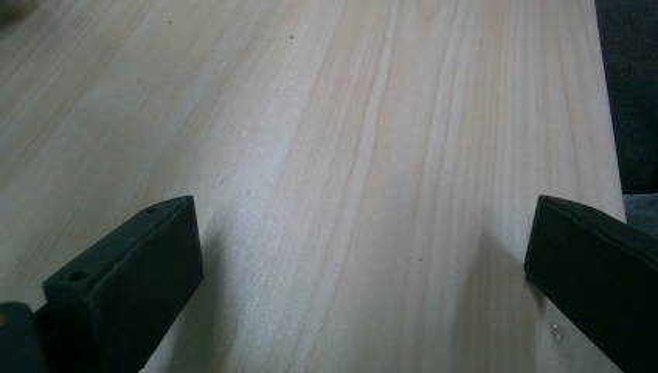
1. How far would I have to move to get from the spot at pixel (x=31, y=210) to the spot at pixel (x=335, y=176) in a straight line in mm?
That's roughly 97 millimetres.
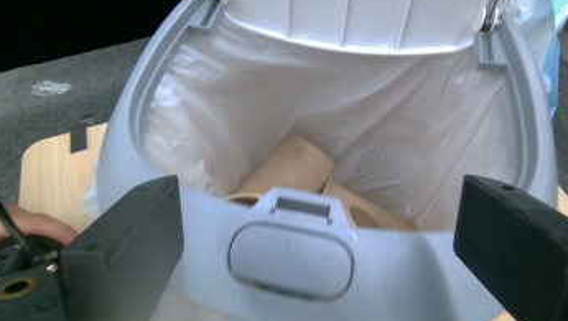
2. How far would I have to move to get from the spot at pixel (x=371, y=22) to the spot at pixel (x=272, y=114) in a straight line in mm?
That's roughly 97 millimetres.
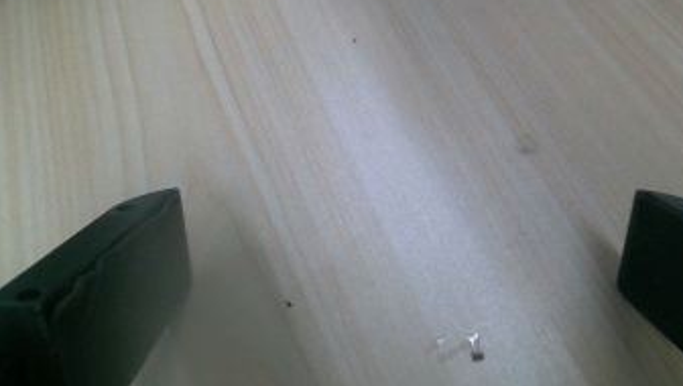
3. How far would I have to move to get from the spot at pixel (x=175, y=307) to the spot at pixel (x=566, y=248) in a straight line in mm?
That's roughly 85 millimetres.
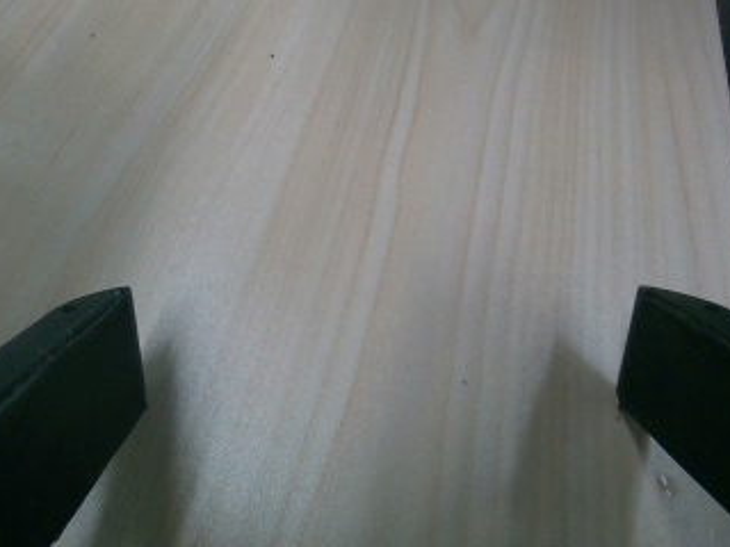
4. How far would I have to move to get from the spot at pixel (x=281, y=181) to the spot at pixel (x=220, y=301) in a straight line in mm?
That's roughly 35 millimetres.
